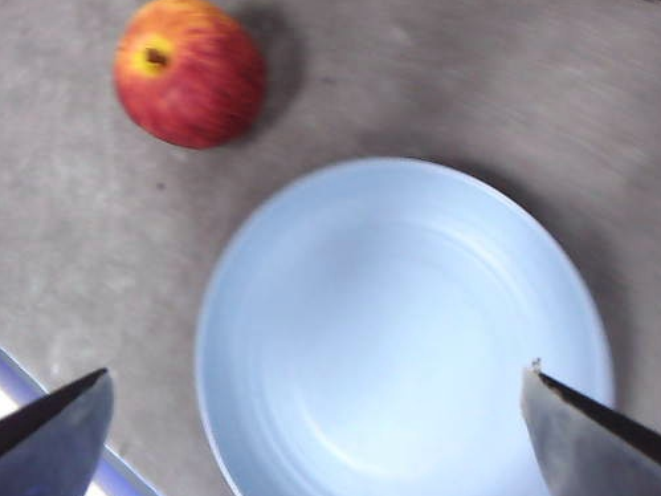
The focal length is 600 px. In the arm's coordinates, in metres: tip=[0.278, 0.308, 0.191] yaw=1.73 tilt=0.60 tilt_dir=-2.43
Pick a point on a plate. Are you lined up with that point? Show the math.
Plate: pixel (407, 369)
Where the gripper would land if lowered vertically: (443, 367)
Gap right in the image ≈ -0.018 m
Gap up in the image ≈ -0.001 m
Image right, in the arm's axes = (cos(yaw), sin(yaw)) = (cos(1.73), sin(1.73)) = (-0.159, 0.987)
Image up, in the arm's axes = (-sin(yaw), cos(yaw)) = (-0.987, -0.159)
Move = gap right * image right + gap up * image up = -0.018 * (-0.159, 0.987) + (-0.001) * (-0.987, -0.159) = (0.004, -0.018) m
New position = tip + move = (0.278, 0.308) + (0.004, -0.018) = (0.282, 0.290) m
Distance to move = sqrt(0.004^2 + (-0.018)^2) = 0.018 m
Lined up (within 0.02 m)? 0.018 < 0.02, so yes
